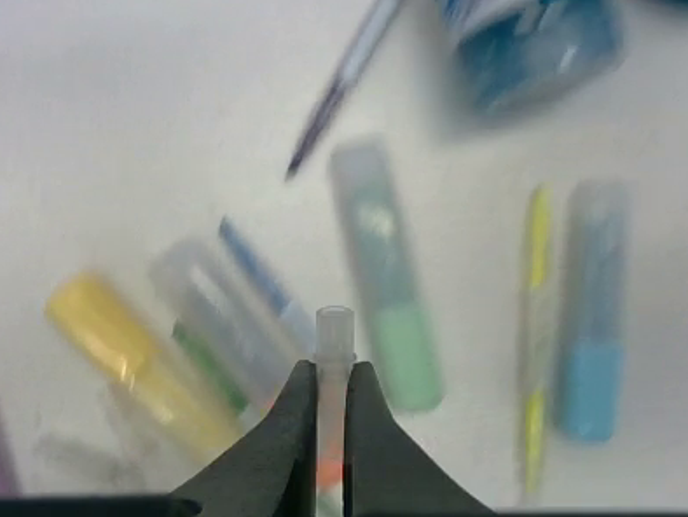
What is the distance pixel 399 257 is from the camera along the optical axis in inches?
12.93

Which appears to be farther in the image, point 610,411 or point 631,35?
point 631,35

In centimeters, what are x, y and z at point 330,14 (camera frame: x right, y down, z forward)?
(-0.6, -11.8, 33.8)

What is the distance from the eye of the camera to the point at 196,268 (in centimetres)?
31.1

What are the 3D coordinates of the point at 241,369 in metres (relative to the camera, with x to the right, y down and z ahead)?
(-0.046, 0.050, 0.307)

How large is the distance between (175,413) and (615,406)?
0.211 m

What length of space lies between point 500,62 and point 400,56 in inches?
2.73

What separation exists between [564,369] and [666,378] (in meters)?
0.066

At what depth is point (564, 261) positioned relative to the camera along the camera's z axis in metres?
0.342

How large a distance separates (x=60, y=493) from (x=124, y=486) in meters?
0.028

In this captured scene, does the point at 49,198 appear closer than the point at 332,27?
Yes

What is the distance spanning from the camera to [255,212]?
319 mm

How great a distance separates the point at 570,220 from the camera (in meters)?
0.347

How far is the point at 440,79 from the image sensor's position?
34.4cm

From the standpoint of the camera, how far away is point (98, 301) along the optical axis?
30.1cm

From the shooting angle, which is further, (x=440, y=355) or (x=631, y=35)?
(x=631, y=35)

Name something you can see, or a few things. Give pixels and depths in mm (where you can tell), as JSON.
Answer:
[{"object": "dark thin pen", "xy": [358, 53], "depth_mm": 338}, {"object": "yellow thin pen", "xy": [536, 323], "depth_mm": 330}, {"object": "green marker", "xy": [385, 276], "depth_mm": 326}, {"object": "blue marker", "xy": [594, 311], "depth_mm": 337}, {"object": "yellow marker", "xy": [131, 353], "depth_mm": 298}, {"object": "thin clear pen", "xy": [334, 329]}]

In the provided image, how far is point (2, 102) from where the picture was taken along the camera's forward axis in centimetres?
30.5
